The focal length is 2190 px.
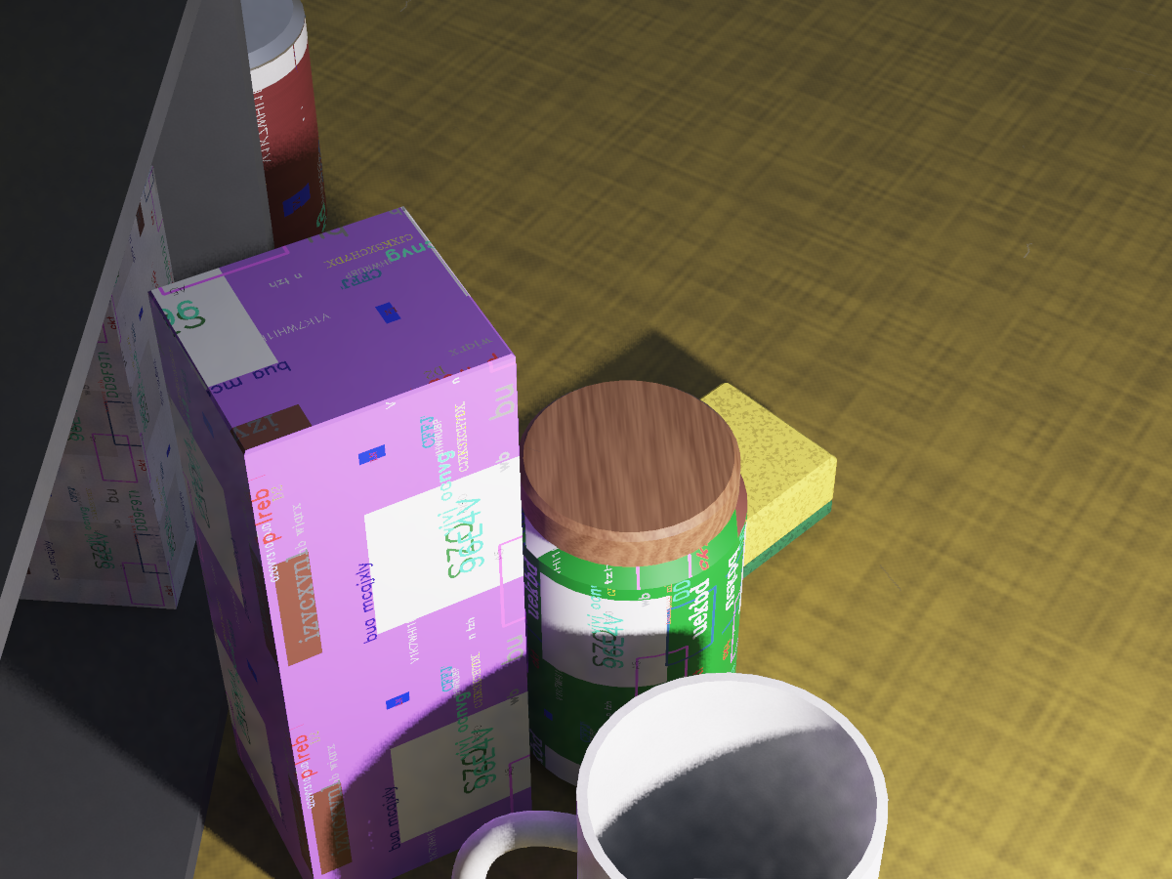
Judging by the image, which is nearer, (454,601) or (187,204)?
(454,601)

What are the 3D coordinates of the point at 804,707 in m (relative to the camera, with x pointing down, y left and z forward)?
(0.077, -0.063, 0.628)

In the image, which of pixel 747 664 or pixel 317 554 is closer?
pixel 317 554

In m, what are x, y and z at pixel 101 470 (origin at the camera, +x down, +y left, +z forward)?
(0.010, 0.160, 0.724)

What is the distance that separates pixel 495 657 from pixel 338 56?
449 millimetres

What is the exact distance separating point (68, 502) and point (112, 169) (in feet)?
0.56

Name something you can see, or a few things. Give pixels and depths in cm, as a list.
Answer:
- box (357, 539): 59.1 cm

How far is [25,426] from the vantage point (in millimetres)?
531

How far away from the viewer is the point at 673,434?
66.6 cm

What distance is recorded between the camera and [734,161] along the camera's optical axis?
96.6 centimetres

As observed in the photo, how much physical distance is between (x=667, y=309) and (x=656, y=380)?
0.04m

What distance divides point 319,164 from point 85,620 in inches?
9.22

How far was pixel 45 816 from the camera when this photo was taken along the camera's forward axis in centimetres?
71.2

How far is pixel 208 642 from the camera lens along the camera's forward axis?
0.76 metres

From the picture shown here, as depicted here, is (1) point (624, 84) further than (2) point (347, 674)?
Yes

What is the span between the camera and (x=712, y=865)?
69.8 cm

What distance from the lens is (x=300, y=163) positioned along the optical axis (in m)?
0.89

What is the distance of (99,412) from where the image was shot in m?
0.70
